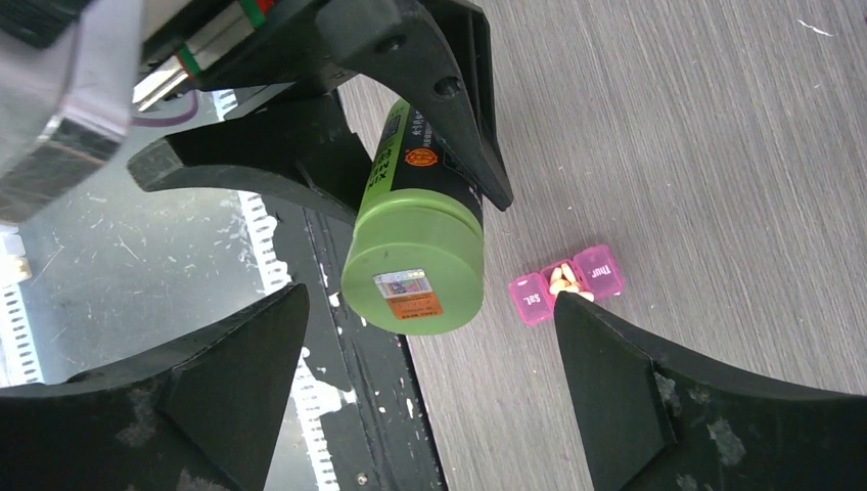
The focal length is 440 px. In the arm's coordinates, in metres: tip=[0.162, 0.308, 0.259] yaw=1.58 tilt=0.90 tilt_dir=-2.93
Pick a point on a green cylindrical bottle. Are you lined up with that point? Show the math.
Green cylindrical bottle: pixel (413, 271)
Where the gripper would land, going straight down: (428, 296)
Gap right in the image ≈ -0.004 m
Gap up in the image ≈ 0.009 m
Image right, in the arm's axes = (cos(yaw), sin(yaw)) = (cos(1.58), sin(1.58)) = (-0.009, 1.000)
Image up, in the arm's axes = (-sin(yaw), cos(yaw)) = (-1.000, -0.009)
Move = gap right · image right + gap up · image up = -0.004 · (-0.009, 1.000) + 0.009 · (-1.000, -0.009) = (-0.009, -0.004) m
Goal = tip + move = (0.162, 0.308) + (-0.009, -0.004) = (0.153, 0.304) m
Distance to move = √((-0.009)² + (-0.004)²) = 0.010 m
Lined up (within 0.02 m)? 0.010 < 0.02, so yes
